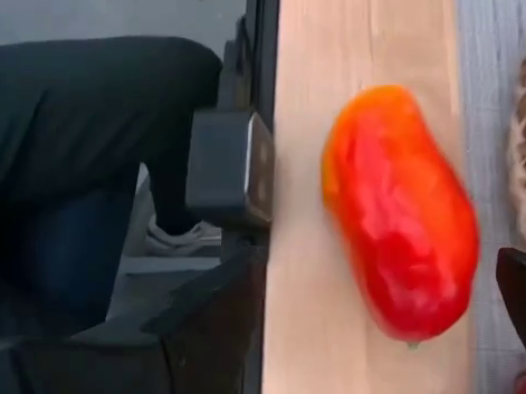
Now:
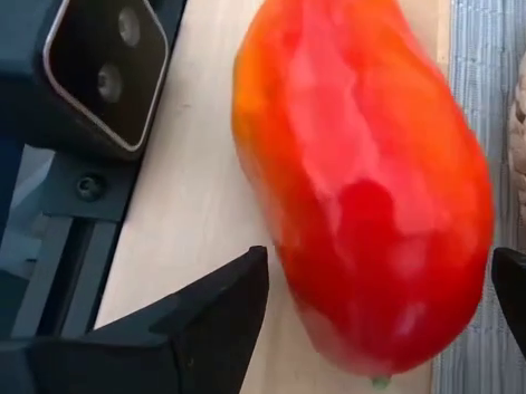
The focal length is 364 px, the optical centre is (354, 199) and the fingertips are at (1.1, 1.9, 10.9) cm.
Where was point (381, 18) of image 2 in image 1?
[407, 132]
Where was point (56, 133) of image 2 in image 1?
[228, 220]
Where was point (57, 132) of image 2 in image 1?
[229, 219]
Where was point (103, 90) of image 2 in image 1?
[260, 196]
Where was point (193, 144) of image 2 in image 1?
[298, 203]
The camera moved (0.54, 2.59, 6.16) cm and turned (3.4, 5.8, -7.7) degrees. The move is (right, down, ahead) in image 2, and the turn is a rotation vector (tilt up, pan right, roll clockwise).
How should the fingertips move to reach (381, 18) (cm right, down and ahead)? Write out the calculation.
In image 1: (407, 132)
Lens distortion: small
Without the rotation = (407, 132) rotated by (-3.4, -5.8, 7.7) degrees = (376, 160)
Parallax in y = 160 - 18 = 142 px
Pixels from centre = 160 - 199 = -39 px
Depth = (focal length · move down - pixels from centre · move ahead) / parallax = (364 · 2.59 - (-39) · 6.16) / 142 = (942.76 - (-240.24)) / 142 = 1183 / 142 = 8.3 cm
Right of the camera = (x - centre x) · depth / focal length = (381 - 354) · 8.3 / 364 = 0.6 cm
Down from the camera = (y - centre y) · depth / focal length = (18 - 199) · 8.3 / 364 = -4.1 cm
From the fingertips = (right, down, depth) - fingertips = (0.6, -4.1, 8.3) - (1.1, 1.9, 10.9) = (-0.5, -6.0, -2.6) cm
Is that point where the fingertips would close? no
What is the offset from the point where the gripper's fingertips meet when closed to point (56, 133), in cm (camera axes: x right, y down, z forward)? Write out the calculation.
In image 1: (228, 220)
Lens distortion: small
Without the rotation = (228, 220) rotated by (-3.4, -5.8, 7.7) degrees = (181, 223)
Parallax in x = 181 - 56 = 125 px
Pixels from centre = 181 - 354 = -173 px
Depth = (focal length · move right - pixels from centre · move ahead) / parallax = (364 · 0.54 - (-173) · 6.16) / 125 = (196.56 - (-1065.68)) / 125 = 1262.24 / 125 = 10.1 cm
Right of the camera ≈ -8.4 cm
Down from the camera ≈ -1.9 cm
From the fingertips = (right, down, depth) - fingertips = (-8.4, -1.9, 10.1) - (1.1, 1.9, 10.9) = (-9.5, -3.8, -0.8) cm
Is that point where the fingertips would close? no
